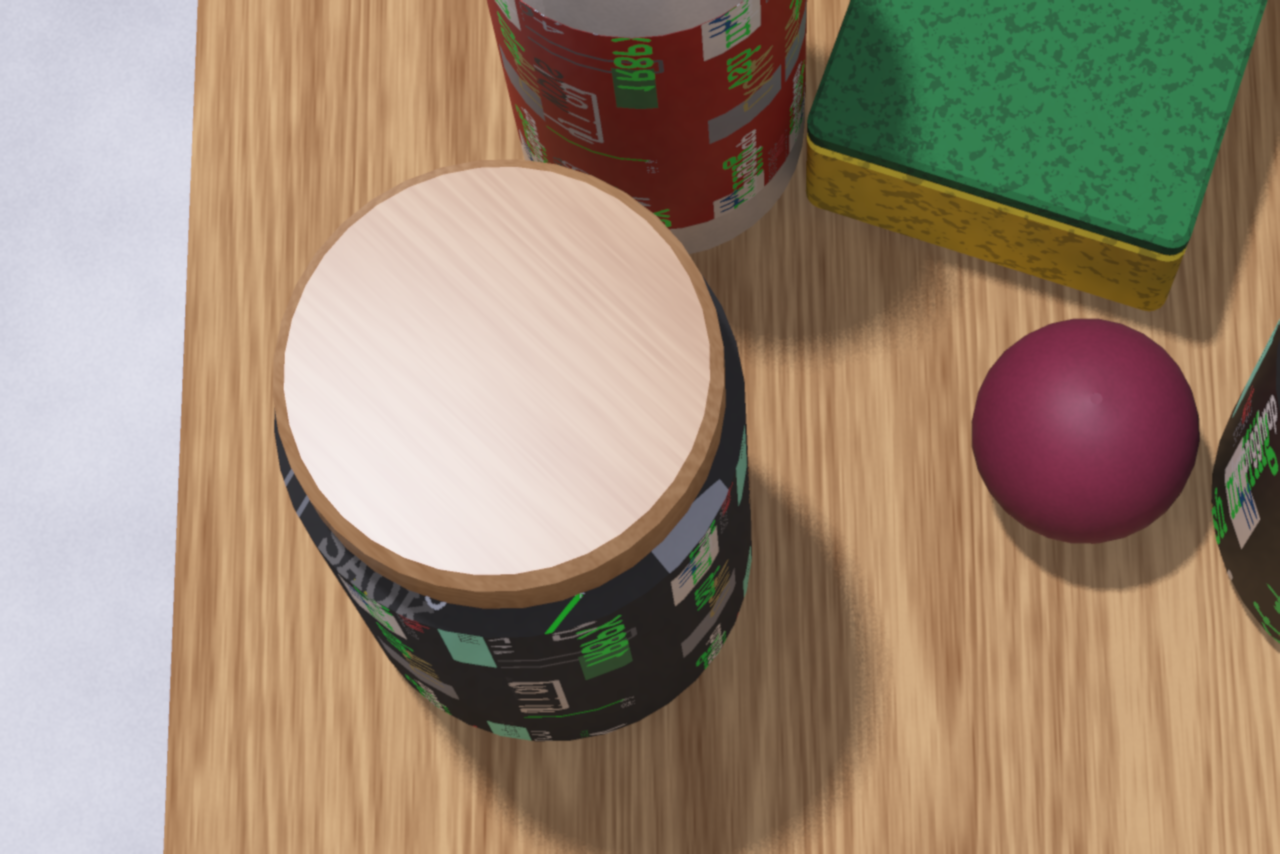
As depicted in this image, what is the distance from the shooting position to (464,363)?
1.393 ft

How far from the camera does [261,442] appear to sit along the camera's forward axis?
54.1cm

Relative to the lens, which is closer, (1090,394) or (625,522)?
(625,522)

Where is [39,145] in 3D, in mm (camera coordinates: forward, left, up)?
(563, 116, 54)

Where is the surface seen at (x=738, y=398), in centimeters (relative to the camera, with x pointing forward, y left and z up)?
(44.1, -1.5, 0.4)

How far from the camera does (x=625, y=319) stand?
42.5 centimetres

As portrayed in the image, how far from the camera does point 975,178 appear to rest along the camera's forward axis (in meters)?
0.509

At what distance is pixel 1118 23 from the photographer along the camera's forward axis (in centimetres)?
51.6

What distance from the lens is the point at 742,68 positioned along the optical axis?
0.476m

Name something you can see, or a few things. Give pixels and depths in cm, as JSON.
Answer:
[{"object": "jar", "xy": [520, 445], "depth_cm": 42.1}]

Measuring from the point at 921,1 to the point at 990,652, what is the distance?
0.117 meters

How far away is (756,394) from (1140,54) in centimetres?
9.3

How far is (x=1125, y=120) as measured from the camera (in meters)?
0.511

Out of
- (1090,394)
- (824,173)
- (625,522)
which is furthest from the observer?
(824,173)

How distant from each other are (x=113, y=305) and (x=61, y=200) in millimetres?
24

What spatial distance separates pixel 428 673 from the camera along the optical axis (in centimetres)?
48.2

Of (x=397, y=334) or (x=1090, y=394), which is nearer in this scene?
(x=397, y=334)

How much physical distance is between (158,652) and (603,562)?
14.5cm
